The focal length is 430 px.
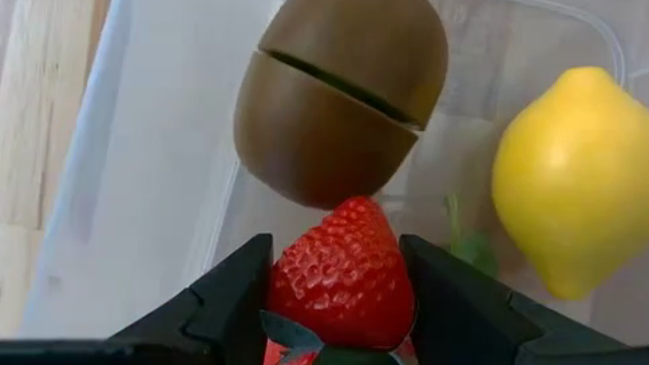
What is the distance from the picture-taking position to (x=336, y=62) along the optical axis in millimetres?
102

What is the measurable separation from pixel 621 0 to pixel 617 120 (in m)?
0.072

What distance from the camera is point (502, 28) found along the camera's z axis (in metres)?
0.151

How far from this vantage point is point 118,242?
0.153m

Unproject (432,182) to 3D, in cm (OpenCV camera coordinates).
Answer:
(3.7, 0.0, 15.0)

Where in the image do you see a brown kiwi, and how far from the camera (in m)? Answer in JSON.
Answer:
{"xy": [341, 86], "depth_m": 0.103}

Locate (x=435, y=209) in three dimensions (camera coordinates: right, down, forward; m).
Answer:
(0.038, 0.009, 0.150)

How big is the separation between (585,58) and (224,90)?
0.125 m

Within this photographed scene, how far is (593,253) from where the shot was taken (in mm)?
110

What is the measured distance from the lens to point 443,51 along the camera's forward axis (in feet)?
0.374

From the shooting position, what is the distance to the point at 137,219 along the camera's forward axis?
153 millimetres

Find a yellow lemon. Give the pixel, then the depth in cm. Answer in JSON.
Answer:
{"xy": [582, 178], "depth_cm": 10.5}

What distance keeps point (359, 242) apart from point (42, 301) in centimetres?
13.1

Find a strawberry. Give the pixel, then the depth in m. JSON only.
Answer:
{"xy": [341, 276], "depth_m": 0.087}

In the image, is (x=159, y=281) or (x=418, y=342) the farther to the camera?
(x=159, y=281)

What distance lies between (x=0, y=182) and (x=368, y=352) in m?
0.150

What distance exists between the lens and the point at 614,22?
0.150 meters

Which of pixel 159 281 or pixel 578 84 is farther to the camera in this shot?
pixel 159 281

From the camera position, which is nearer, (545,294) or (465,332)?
(465,332)

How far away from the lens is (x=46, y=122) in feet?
0.507
